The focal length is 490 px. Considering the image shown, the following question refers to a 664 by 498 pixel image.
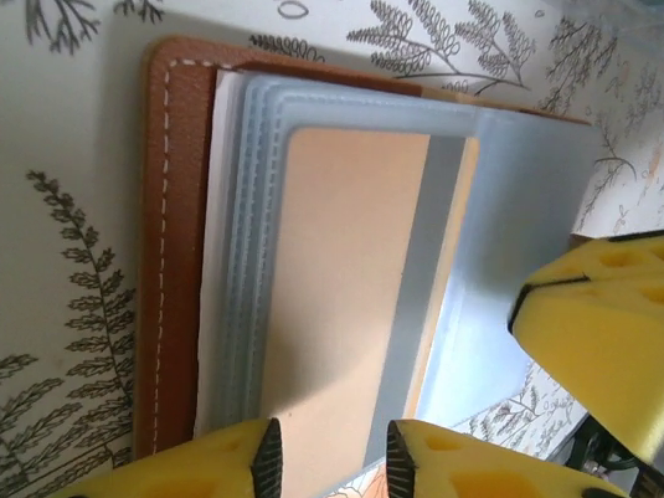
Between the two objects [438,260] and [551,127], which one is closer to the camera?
[438,260]

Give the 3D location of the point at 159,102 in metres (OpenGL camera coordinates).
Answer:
(-0.024, 0.020, -0.067)

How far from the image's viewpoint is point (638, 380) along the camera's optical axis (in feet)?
0.33

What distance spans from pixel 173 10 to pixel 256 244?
36 mm

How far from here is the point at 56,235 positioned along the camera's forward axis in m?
0.07

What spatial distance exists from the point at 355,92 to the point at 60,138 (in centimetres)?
4.6

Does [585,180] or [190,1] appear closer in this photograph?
[190,1]

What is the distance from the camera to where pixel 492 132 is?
116mm

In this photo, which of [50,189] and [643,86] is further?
[643,86]

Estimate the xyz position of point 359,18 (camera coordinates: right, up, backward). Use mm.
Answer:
(5, 43, -91)

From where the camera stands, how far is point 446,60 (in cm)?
11.2

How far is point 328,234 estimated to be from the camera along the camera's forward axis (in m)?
0.09

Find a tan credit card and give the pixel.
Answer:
[340,288]

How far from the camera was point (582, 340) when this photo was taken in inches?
4.29

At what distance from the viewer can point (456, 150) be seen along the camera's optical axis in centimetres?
10.8

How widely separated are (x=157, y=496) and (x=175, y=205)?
42 mm

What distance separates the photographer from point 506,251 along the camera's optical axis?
0.14 metres

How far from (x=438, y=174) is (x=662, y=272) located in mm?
61
